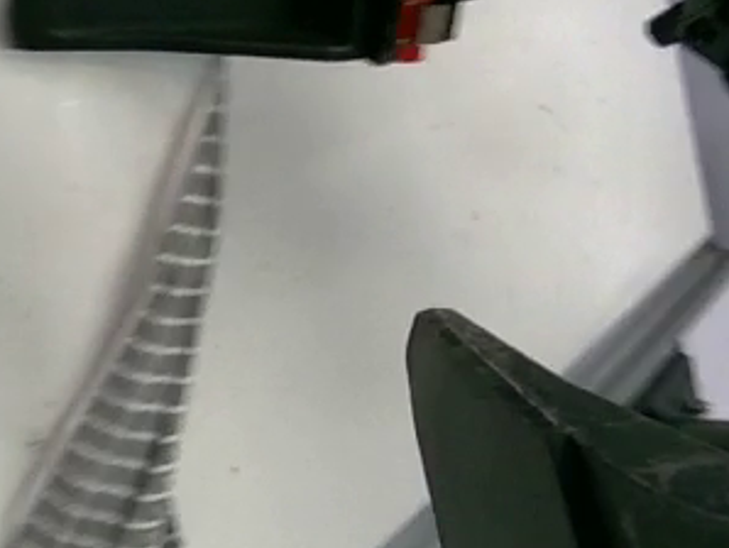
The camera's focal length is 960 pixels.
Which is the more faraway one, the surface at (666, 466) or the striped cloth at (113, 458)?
The striped cloth at (113, 458)
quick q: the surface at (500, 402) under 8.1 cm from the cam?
No
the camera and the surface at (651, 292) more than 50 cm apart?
Yes
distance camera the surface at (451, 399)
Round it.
13 cm
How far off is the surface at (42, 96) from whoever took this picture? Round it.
27 cm
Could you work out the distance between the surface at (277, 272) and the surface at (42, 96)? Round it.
13 cm
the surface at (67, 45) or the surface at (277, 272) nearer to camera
The surface at (67, 45)
